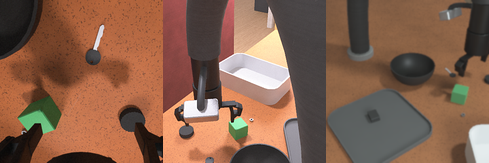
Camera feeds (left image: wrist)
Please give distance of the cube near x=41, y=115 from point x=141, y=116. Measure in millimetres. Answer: roughly 142 mm
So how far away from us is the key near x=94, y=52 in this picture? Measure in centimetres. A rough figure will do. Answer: Estimated at 17 cm.
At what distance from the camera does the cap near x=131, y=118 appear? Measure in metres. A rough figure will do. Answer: Depth: 0.19 m.
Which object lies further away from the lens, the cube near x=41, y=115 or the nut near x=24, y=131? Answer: The nut is the farther one.
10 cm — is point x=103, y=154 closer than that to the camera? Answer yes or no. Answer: no
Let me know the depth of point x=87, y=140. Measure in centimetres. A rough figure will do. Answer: Point x=87, y=140 sits about 23 cm away.
